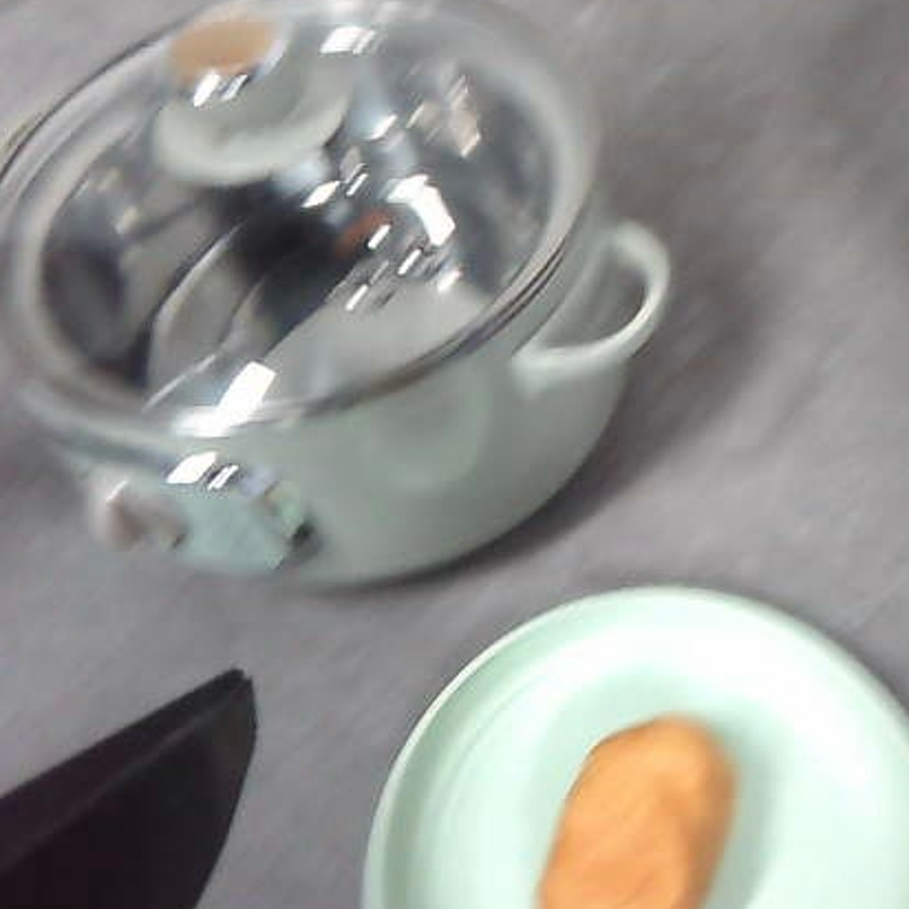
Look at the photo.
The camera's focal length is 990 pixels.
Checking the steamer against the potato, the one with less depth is the potato.
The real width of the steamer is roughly 0.229 m.
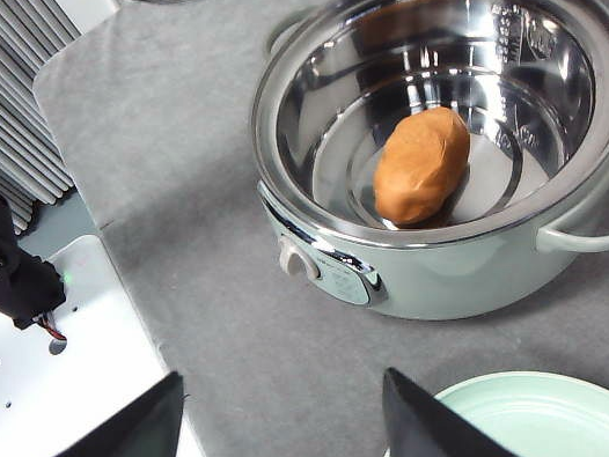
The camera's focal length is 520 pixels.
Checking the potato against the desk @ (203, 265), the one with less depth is the potato.
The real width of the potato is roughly 0.060 m.
